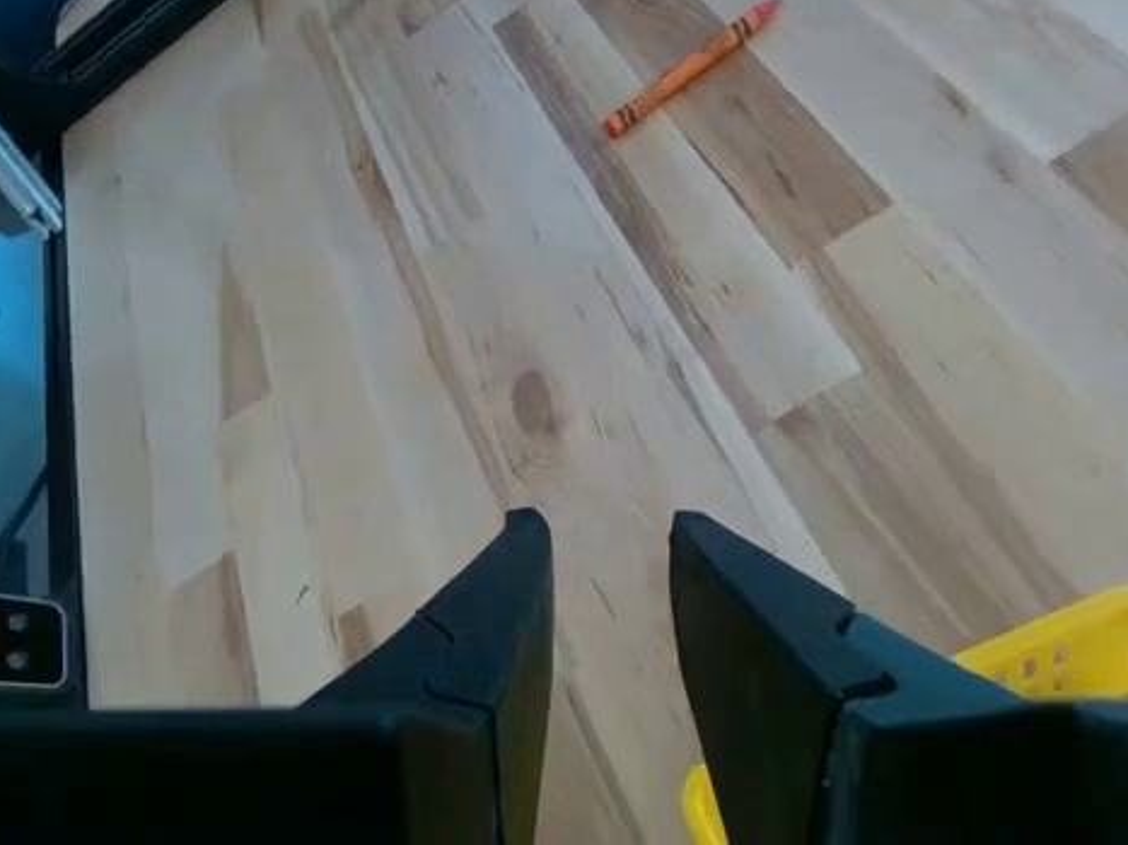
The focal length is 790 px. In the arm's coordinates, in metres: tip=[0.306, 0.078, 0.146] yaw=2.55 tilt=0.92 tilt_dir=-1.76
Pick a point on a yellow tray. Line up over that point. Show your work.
Yellow tray: pixel (1119, 648)
Spot straight below the gripper: (819, 681)
Gap right in the picture ≈ 0.071 m
Gap up in the picture ≈ -0.003 m
Picture right, in the arm's axes = (cos(yaw), sin(yaw)) = (cos(2.55), sin(2.55)) = (-0.830, 0.558)
Picture up, in the arm's axes = (-sin(yaw), cos(yaw)) = (-0.558, -0.830)
Move = gap right * picture right + gap up * picture up = 0.071 * (-0.830, 0.558) + (-0.003) * (-0.558, -0.830) = (-0.057, 0.042) m
New position = tip + move = (0.306, 0.078) + (-0.057, 0.042) = (0.249, 0.120) m
Length of the move = sqrt((-0.057)^2 + 0.042^2) = 0.071 m
Lined up before the move (within 0.02 m)? 0.071 >= 0.02, so no
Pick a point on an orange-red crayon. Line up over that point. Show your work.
Orange-red crayon: pixel (721, 47)
Spot straight below the gripper: (819, 681)
Gap right in the picture ≈ -0.001 m
Gap up in the picture ≈ 0.263 m
Picture right, in the arm's axes = (cos(yaw), sin(yaw)) = (cos(2.55), sin(2.55)) = (-0.830, 0.558)
Picture up, in the arm's axes = (-sin(yaw), cos(yaw)) = (-0.558, -0.830)
Move = gap right * picture right + gap up * picture up = -0.001 * (-0.830, 0.558) + 0.263 * (-0.558, -0.830) = (-0.146, -0.219) m
New position = tip + move = (0.306, 0.078) + (-0.146, -0.219) = (0.160, -0.141) m
Length of the move = sqrt((-0.146)^2 + (-0.219)^2) = 0.263 m
Lined up before the move (within 0.02 m)? 0.263 >= 0.02, so no
